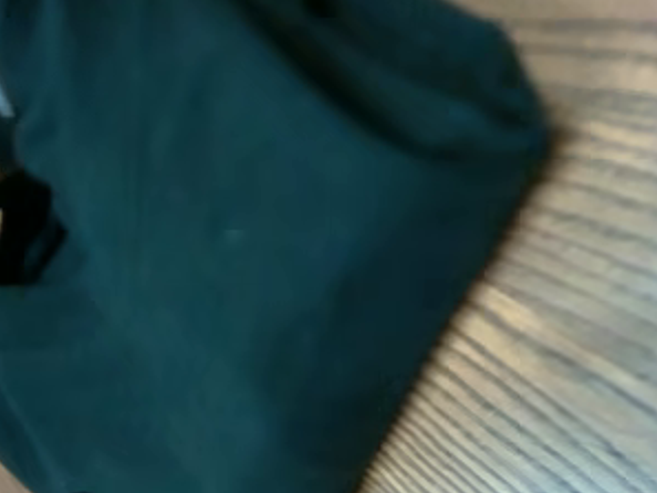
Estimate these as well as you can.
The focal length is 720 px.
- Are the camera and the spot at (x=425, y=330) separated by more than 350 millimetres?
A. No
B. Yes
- A
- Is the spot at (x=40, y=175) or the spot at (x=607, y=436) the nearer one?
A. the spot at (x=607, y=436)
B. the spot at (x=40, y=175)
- A
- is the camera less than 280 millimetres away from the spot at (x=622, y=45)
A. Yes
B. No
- A
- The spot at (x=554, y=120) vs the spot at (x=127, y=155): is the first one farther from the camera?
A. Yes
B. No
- B
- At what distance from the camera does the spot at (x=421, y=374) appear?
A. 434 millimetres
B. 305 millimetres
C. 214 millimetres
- C
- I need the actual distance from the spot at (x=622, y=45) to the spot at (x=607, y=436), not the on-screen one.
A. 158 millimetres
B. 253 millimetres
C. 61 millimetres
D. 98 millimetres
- D
